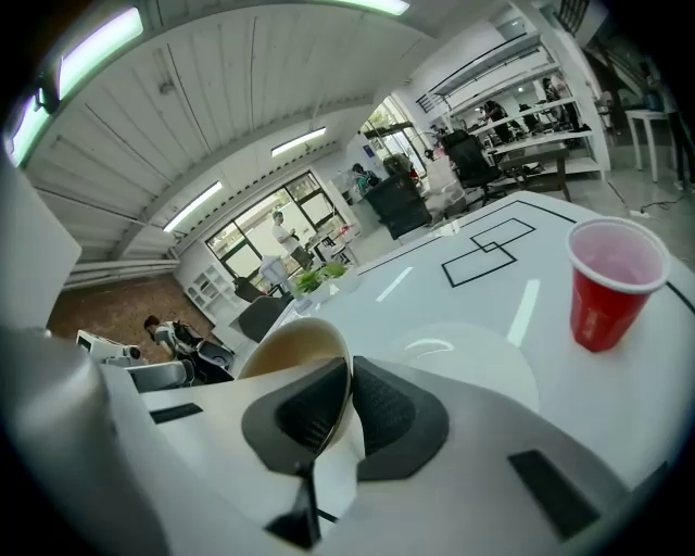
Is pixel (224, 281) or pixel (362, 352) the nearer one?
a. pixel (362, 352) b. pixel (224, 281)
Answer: a
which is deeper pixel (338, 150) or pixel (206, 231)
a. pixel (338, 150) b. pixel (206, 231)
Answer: a
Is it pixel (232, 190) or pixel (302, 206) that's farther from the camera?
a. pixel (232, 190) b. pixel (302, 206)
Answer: b
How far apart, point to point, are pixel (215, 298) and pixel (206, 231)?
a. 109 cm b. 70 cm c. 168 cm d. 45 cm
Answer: c
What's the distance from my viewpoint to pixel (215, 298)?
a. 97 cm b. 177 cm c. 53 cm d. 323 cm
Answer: d
